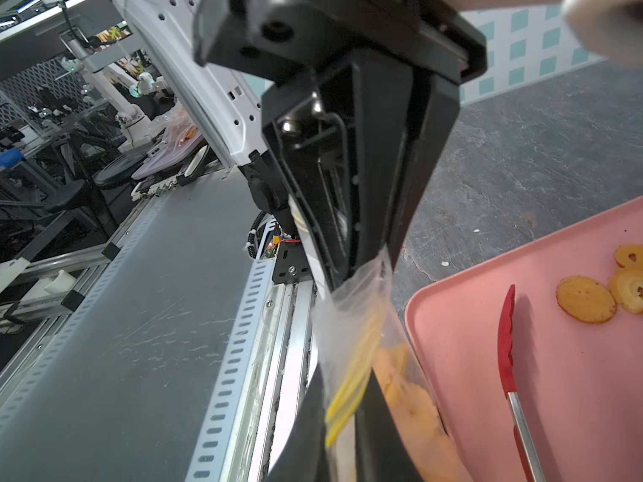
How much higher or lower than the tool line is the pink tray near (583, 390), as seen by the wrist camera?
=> 11.8 centimeters down
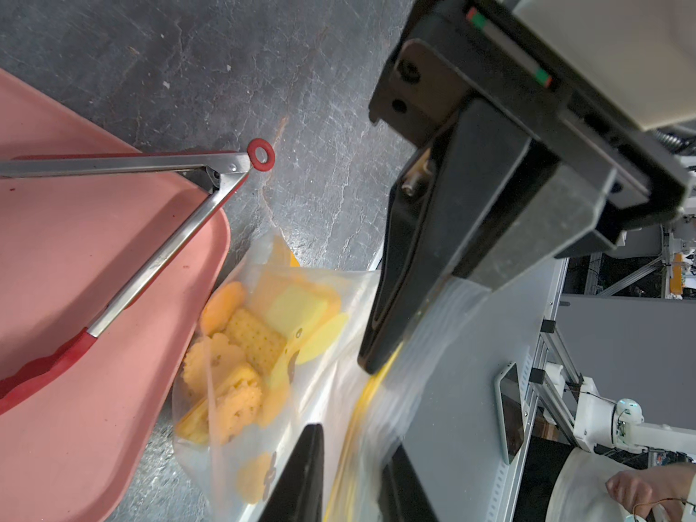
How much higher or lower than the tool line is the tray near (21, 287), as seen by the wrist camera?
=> 0.1 centimeters up
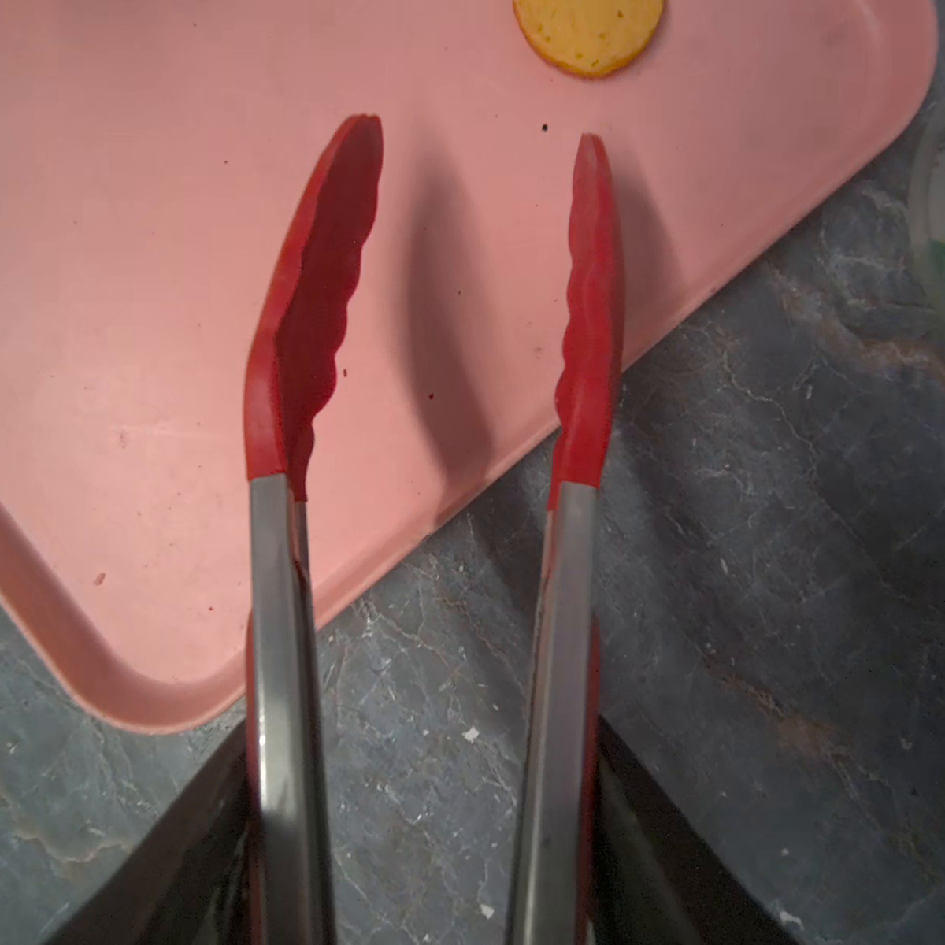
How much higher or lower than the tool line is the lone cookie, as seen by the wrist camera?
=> 12.1 centimeters up
